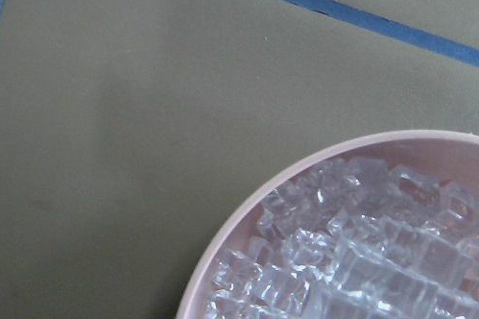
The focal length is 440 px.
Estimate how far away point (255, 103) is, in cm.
27.5
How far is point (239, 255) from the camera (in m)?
0.230
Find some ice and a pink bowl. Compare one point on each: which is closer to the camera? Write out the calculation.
Ice: at (236, 275), depth: about 22.8 cm
Pink bowl: at (465, 158), depth: about 19.5 cm
Compare the depths: 19.5 < 22.8
Closer: pink bowl
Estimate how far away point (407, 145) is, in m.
0.195
